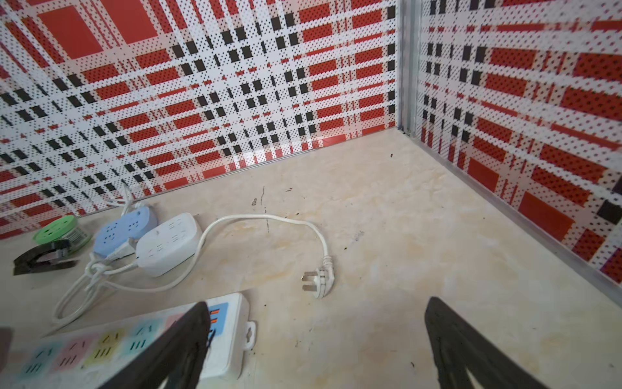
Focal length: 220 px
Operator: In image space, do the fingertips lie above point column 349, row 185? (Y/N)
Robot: N
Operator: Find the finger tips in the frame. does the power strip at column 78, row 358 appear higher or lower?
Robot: Lower
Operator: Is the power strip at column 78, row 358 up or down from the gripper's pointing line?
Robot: Down
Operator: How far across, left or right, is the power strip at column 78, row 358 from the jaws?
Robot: Left 26.5 cm
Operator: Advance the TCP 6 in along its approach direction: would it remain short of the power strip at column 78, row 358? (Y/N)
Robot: N
